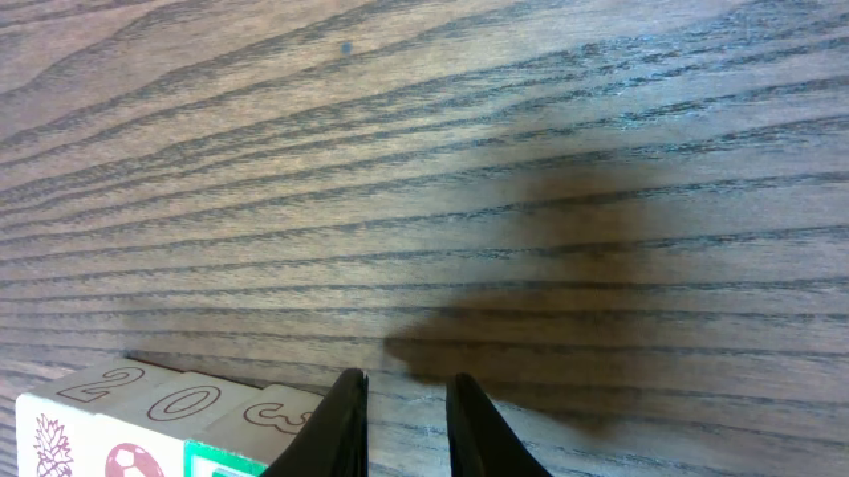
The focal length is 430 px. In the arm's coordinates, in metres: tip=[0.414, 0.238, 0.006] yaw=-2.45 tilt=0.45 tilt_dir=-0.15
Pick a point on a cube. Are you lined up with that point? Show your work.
Cube: pixel (57, 408)
Where the gripper would land: (434, 372)
Error right in the picture ≈ -0.094 m
Error up in the picture ≈ -0.012 m
Picture right, in the arm's axes = (cos(yaw), sin(yaw)) = (cos(-2.45), sin(-2.45)) = (-0.770, -0.638)
Picture up, in the arm's axes = (-sin(yaw), cos(yaw)) = (0.638, -0.770)
Move = error right · picture right + error up · picture up = -0.094 · (-0.770, -0.638) + (-0.012) · (0.638, -0.770) = (0.065, 0.069) m
Goal = tip + move = (0.414, 0.238) + (0.065, 0.069) = (0.479, 0.307) m
Distance to move = √(0.065² + 0.069²) = 0.095 m
Lined up (within 0.02 m)? 0.095 ≥ 0.02, so no
